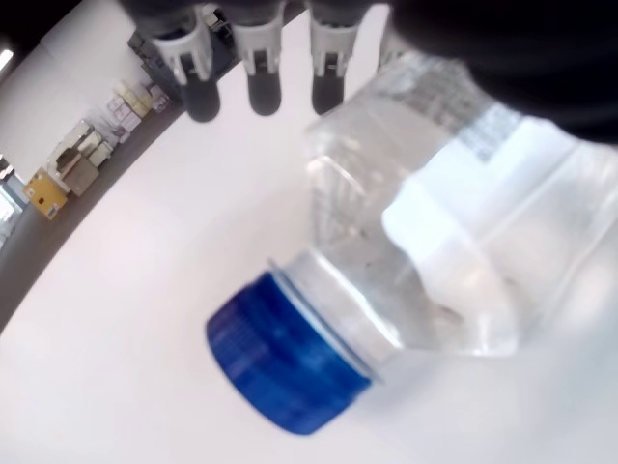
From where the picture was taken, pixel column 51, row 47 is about 4762 mm away.
